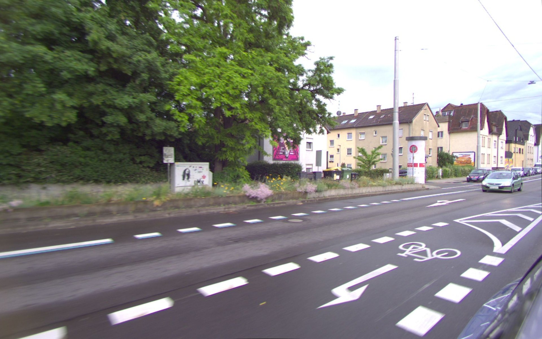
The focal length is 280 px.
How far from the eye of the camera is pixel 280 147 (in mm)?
26847

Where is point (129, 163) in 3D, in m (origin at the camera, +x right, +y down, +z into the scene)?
(-6.21, -0.14, 12.59)

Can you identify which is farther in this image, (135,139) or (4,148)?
(135,139)

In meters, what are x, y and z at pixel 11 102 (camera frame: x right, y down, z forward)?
(-7.69, -1.83, 8.43)

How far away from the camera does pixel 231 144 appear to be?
1693cm

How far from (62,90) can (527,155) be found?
100 metres

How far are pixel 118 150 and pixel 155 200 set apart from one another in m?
4.64

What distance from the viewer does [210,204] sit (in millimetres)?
10206

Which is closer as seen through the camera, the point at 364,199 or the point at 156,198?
the point at 156,198

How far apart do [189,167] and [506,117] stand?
73.3 meters

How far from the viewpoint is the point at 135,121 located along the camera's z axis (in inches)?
472

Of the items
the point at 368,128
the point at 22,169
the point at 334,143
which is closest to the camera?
the point at 22,169

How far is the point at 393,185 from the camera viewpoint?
1912 cm

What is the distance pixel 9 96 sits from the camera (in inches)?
342

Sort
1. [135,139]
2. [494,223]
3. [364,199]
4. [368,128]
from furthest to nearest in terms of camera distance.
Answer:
[368,128], [364,199], [135,139], [494,223]

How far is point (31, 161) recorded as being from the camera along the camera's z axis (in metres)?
10.2

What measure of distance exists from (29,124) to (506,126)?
80.7 metres

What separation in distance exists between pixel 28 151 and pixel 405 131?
43755 mm

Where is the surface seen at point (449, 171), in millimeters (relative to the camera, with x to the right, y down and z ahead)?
(26655, 810, 41097)

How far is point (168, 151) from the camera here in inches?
544

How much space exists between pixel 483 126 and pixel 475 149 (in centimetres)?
433

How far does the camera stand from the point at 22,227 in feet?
21.6
